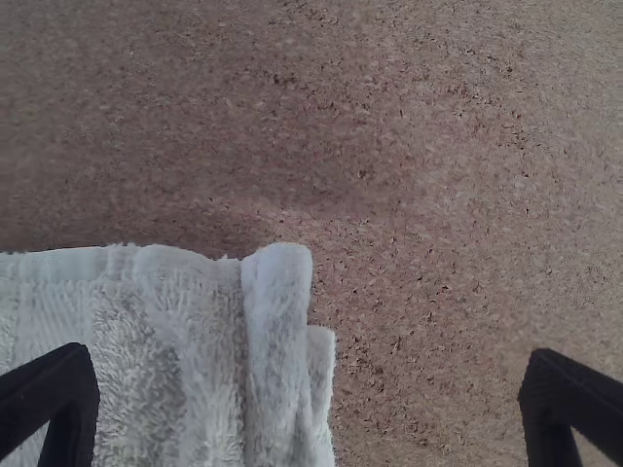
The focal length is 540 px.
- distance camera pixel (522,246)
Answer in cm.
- 14.1 cm
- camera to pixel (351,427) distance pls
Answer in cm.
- 13.7 cm
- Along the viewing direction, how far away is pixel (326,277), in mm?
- 140 mm
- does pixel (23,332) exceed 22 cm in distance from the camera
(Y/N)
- N
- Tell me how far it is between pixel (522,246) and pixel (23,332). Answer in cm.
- 14.4 cm
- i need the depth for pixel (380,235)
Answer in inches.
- 5.5 in
